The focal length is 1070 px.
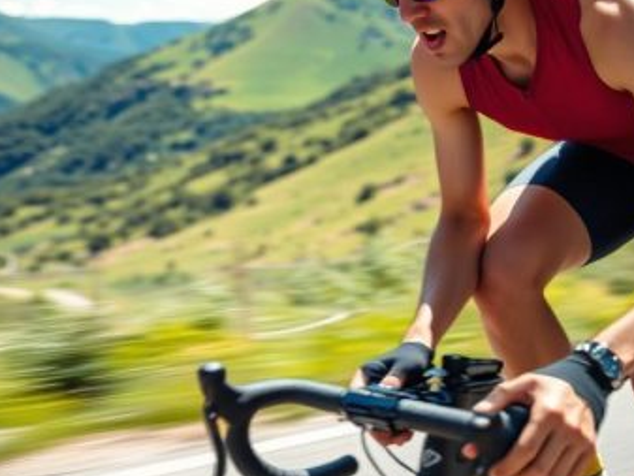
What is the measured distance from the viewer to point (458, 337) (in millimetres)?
7614

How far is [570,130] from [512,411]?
1.16m

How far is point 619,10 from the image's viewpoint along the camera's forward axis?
2016 mm

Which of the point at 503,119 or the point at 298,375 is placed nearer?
the point at 503,119

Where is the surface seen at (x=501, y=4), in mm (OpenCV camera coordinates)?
(351, -445, 2045)

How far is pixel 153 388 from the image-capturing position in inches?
216

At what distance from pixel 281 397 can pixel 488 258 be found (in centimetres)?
96

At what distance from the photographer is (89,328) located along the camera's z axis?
20.3ft

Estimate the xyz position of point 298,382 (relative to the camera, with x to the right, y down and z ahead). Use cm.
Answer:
(-3, 20, 149)

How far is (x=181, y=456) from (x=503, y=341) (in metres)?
2.53

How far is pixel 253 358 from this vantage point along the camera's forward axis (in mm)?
6617

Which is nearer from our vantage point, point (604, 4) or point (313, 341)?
point (604, 4)

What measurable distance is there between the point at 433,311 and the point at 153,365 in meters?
4.06

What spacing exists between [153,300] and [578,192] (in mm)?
5935

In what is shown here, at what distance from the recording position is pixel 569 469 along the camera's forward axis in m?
1.42

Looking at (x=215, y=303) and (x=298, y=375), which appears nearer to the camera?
(x=298, y=375)

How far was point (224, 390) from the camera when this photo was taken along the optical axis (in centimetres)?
144

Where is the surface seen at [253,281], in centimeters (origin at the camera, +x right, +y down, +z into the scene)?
(-52, 35, 865)

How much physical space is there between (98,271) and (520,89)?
5806 millimetres

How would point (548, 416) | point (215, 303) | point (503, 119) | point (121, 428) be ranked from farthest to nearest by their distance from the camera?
point (215, 303), point (121, 428), point (503, 119), point (548, 416)

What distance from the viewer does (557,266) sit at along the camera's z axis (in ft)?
7.77

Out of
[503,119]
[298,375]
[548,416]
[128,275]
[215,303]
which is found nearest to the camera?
[548,416]

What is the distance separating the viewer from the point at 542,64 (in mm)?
2195
